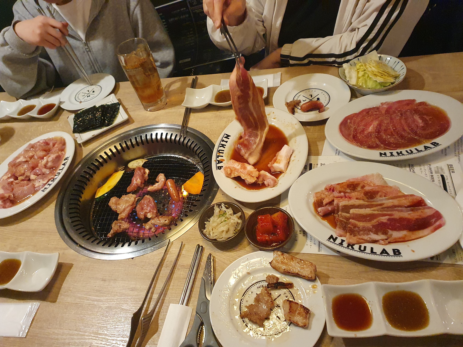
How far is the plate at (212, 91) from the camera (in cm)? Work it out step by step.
Opposite edges: (184, 98), (267, 90)
True size ~ 20.2 cm
Apparent size = sqrt((267 - 184)**2 + (98 - 90)**2) = 83 px
Focal length ~ 350 px
Distance from the camera = focal length * true size / apparent size = 350 * 20.2 / 83 = 85.2 cm
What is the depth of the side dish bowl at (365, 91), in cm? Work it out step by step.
Opposite edges: (347, 84), (404, 64)
True size ~ 13.4 cm
Apparent size = sqrt((404 - 347)**2 + (84 - 64)**2) = 60 px
Distance from the camera = focal length * true size / apparent size = 350 * 13.4 / 60 = 78.2 cm
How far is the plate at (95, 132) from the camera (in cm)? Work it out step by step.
Opposite edges: (74, 135), (123, 109)
True size ~ 14.4 cm
Apparent size = sqrt((123 - 74)**2 + (135 - 109)**2) = 55 px
Distance from the camera = focal length * true size / apparent size = 350 * 14.4 / 55 = 91.6 cm
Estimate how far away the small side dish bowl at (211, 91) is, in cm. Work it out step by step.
Opposite edges: (184, 98), (267, 90)
True size ~ 20.1 cm
Apparent size = sqrt((267 - 184)**2 + (98 - 90)**2) = 83 px
Distance from the camera = focal length * true size / apparent size = 350 * 20.1 / 83 = 84.8 cm
